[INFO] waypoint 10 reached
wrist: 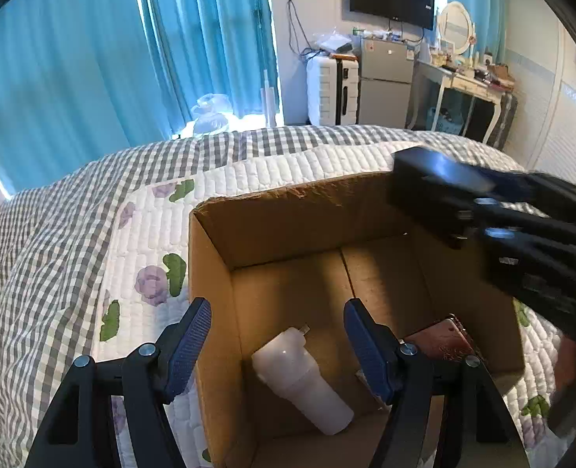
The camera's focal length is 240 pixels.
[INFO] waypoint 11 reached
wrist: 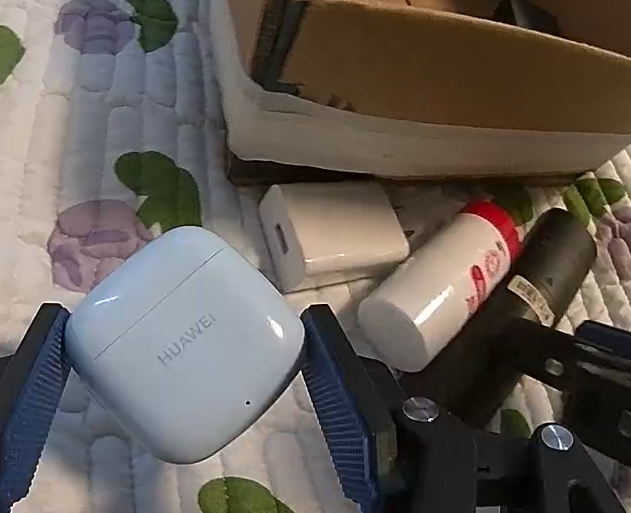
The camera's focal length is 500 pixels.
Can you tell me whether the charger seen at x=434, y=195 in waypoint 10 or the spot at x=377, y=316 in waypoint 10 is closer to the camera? The charger seen at x=434, y=195 in waypoint 10
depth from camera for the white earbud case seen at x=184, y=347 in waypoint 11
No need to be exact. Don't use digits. Ten centimetres
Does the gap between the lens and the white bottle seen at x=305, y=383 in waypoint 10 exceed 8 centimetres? Yes
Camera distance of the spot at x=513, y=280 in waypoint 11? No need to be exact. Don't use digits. Twenty centimetres
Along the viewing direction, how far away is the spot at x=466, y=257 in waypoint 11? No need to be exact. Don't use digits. Nineteen centimetres
